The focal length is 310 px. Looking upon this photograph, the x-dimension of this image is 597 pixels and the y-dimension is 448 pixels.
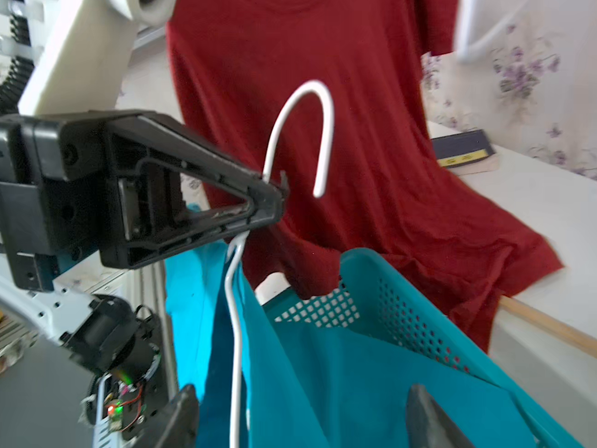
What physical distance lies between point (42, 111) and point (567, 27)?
64.8 centimetres

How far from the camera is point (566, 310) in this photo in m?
0.373

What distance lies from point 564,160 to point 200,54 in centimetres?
62.7

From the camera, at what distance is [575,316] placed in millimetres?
366

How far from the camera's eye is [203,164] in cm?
14.1

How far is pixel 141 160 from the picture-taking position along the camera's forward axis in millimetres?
136

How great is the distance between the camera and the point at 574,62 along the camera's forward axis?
1.544 feet

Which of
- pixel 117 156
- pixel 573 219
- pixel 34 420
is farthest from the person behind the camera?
pixel 34 420

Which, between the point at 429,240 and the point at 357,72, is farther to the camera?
the point at 429,240

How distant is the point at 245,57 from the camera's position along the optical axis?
0.268 metres

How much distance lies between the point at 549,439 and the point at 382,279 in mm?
194

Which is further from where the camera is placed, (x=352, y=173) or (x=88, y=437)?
(x=88, y=437)

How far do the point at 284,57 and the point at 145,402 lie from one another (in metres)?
0.487

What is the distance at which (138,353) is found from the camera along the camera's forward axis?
481mm

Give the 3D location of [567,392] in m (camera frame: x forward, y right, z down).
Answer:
(0.319, 0.280, 0.164)

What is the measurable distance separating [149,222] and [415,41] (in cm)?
47.7

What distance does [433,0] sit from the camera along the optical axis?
1.491ft

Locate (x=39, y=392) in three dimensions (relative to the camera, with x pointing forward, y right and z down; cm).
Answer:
(56.1, -47.3, 28.7)

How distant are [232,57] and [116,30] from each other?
137 millimetres

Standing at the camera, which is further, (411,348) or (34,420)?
(34,420)

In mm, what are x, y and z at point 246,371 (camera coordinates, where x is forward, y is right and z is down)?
(140, -24, 63)

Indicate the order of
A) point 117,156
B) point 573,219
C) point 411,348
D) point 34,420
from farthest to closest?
point 34,420 → point 573,219 → point 411,348 → point 117,156

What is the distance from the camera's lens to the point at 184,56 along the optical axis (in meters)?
0.231
